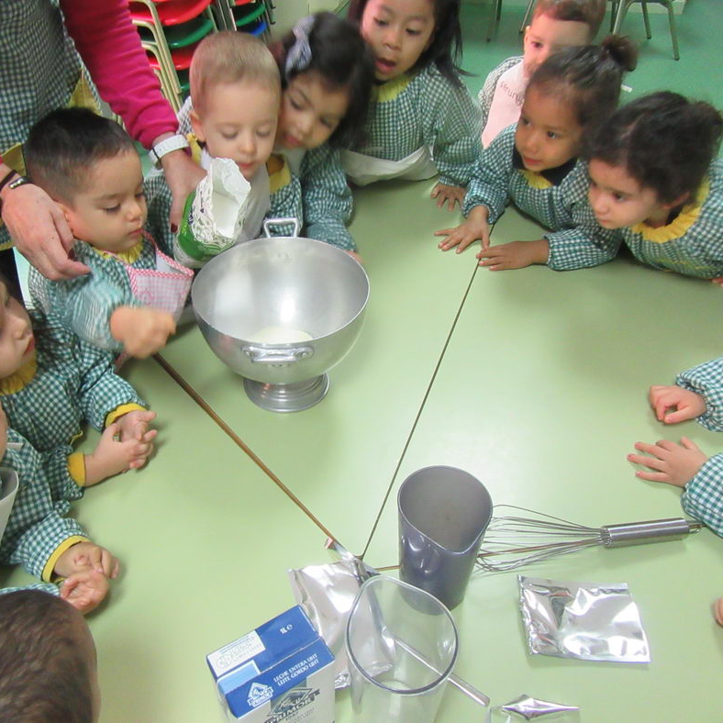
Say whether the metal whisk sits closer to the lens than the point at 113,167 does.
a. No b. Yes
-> b
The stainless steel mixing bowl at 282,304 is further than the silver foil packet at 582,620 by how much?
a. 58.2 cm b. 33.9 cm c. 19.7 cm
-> b
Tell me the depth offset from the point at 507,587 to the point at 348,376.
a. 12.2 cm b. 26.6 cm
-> b
